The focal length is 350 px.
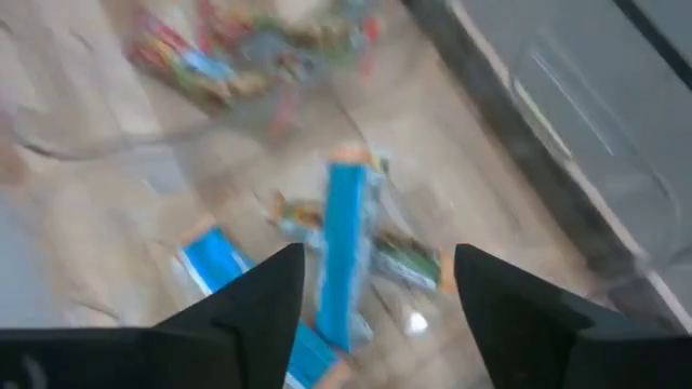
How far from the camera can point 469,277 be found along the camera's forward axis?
95 millimetres

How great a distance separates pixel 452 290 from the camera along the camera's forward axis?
9.62 inches

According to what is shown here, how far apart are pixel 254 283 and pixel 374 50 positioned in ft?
0.843

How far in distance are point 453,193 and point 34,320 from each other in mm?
295

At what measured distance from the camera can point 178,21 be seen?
0.911ft

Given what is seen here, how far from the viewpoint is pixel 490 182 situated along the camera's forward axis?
26.8 cm

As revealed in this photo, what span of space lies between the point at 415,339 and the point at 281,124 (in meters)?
0.179

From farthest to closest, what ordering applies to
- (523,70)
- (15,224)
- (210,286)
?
(523,70) > (15,224) > (210,286)

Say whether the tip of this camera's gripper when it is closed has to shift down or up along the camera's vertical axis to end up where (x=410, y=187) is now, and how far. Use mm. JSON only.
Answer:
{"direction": "up", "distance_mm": 25}

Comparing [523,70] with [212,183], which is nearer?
[212,183]

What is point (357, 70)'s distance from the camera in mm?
281

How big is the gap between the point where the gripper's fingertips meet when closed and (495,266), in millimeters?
34

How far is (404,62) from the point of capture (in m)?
0.287

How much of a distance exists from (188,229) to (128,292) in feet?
0.183

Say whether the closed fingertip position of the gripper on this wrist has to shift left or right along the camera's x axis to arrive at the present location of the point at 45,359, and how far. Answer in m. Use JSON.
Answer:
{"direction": "left", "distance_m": 0.041}

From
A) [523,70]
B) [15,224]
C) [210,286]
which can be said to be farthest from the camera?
[523,70]

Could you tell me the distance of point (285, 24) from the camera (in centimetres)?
23.2

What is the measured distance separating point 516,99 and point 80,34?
13.77 inches

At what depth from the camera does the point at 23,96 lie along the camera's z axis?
0.259 metres

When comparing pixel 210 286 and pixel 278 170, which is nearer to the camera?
pixel 210 286

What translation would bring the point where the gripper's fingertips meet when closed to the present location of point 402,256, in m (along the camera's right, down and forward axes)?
(0.025, 0.020, 0.115)

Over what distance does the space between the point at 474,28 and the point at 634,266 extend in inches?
8.58

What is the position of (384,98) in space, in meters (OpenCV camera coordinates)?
(0.029, -0.077, 0.278)

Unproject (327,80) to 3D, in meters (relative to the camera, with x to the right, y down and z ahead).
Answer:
(-0.016, -0.090, 0.273)

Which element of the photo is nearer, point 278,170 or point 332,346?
point 332,346

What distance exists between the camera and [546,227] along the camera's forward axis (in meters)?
0.263

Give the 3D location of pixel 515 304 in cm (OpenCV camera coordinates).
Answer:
(3.6, 2.3, 7.4)
